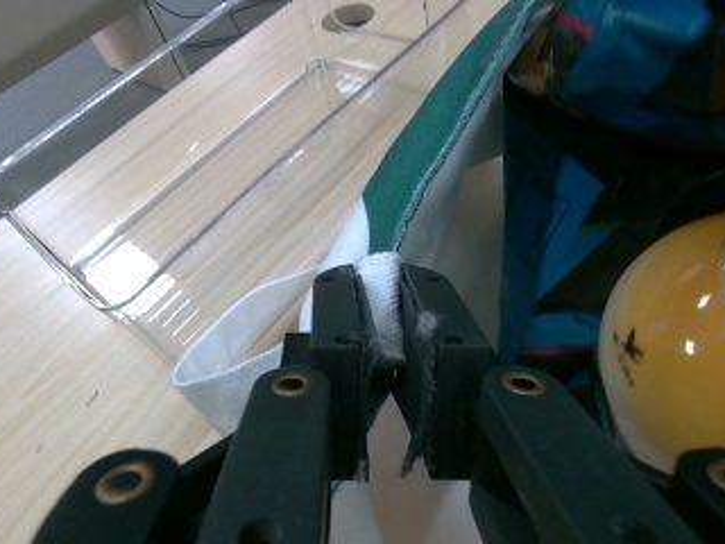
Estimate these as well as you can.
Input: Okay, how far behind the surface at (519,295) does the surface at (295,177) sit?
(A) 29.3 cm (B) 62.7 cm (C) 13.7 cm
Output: (C)
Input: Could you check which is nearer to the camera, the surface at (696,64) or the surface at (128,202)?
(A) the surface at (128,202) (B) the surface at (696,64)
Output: (B)
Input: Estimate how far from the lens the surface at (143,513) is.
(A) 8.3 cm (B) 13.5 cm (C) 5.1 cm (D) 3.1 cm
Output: (C)
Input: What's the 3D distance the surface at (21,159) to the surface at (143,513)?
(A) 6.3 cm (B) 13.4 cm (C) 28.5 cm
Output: (C)
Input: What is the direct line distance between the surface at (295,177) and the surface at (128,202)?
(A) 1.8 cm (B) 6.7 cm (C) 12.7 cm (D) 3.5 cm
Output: (C)
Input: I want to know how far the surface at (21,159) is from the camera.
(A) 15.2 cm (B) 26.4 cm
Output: (B)
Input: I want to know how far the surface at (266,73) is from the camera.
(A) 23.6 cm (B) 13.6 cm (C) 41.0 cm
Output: (C)
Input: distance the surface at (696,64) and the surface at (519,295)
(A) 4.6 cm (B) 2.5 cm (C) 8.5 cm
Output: (C)
